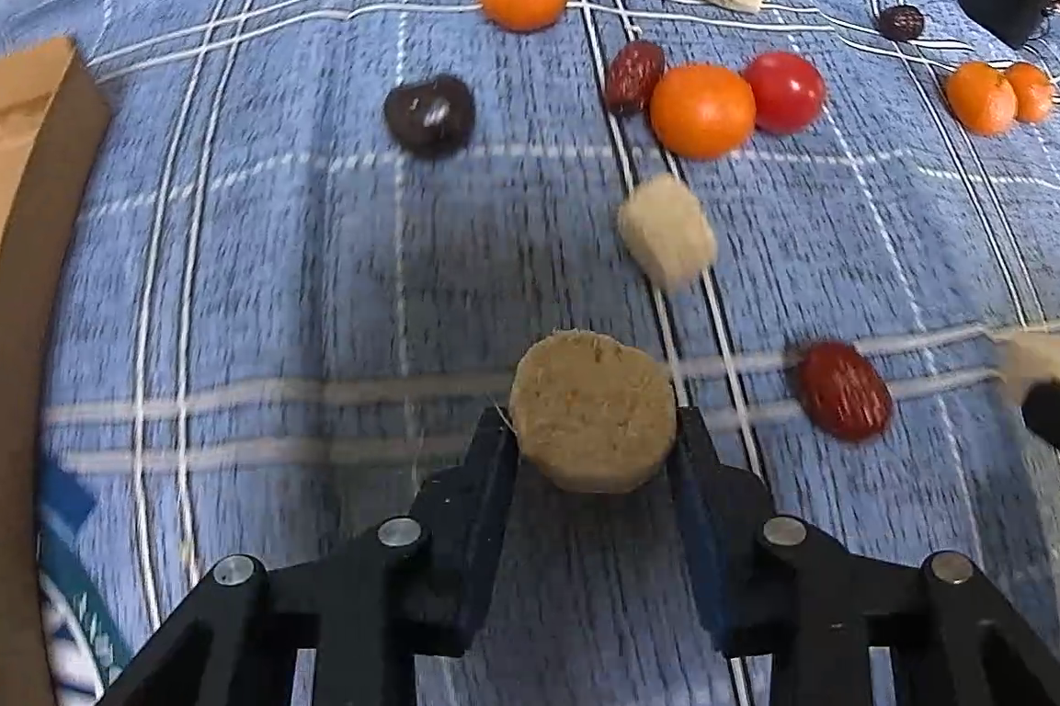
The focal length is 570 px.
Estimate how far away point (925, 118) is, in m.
0.213
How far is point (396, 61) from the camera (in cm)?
17.6
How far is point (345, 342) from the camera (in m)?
0.135
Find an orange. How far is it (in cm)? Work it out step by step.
Pixel: (704, 110)
Edge pixels: (648, 111), (756, 111)
Size in pixels = 756 - 648 = 108 px
Physical size: about 3.3 cm
Depth = focal length * physical size / size in pixels = 570 * 3.3 / 108 = 17.4 cm
